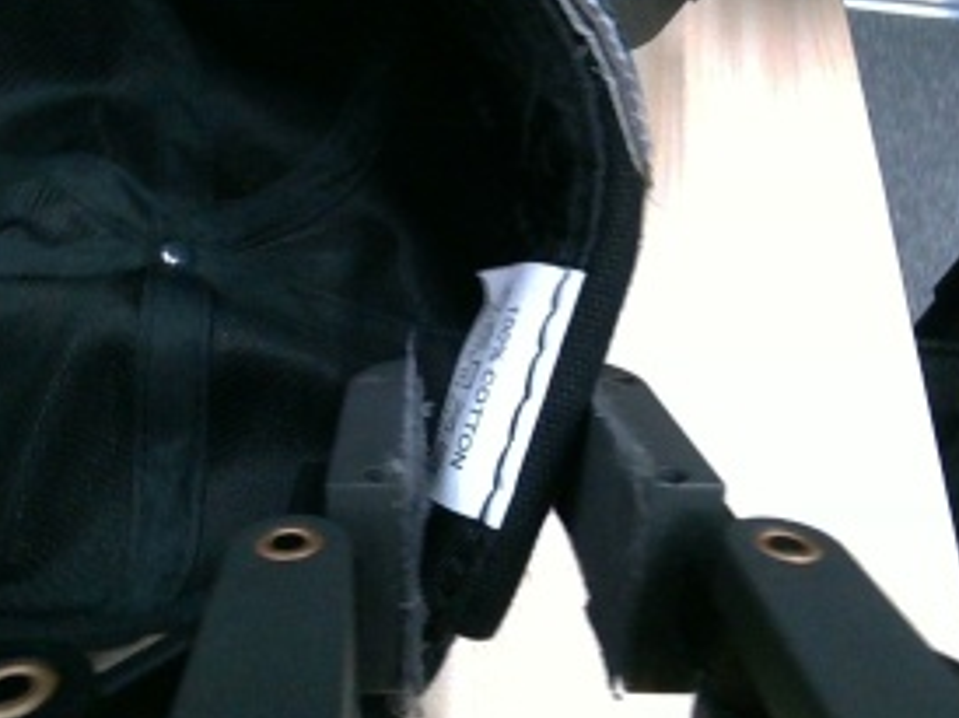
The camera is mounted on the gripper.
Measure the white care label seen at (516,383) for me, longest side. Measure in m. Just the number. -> 0.033
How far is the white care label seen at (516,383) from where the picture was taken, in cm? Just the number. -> 9.4
